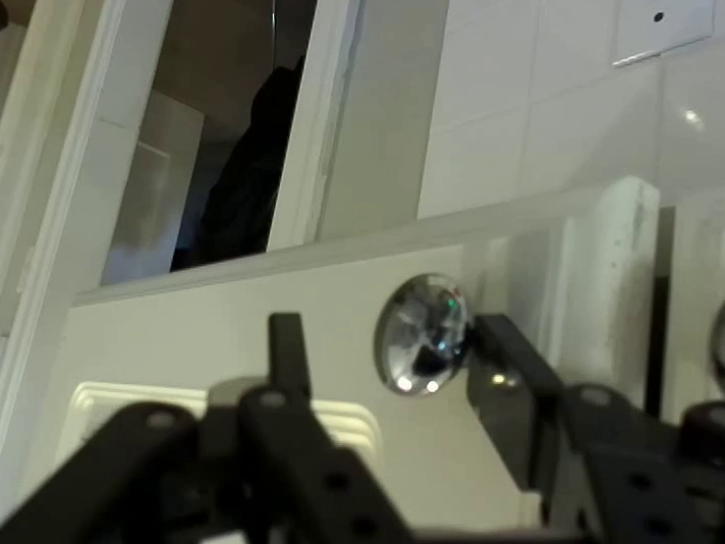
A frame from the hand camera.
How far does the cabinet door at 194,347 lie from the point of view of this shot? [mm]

308 millimetres

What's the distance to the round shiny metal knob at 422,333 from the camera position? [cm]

18.9 centimetres

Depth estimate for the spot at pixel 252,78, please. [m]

2.984 metres

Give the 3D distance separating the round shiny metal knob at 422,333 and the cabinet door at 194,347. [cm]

14.6 centimetres

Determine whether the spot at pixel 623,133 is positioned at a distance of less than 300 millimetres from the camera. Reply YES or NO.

NO

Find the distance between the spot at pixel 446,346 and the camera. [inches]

7.2 inches

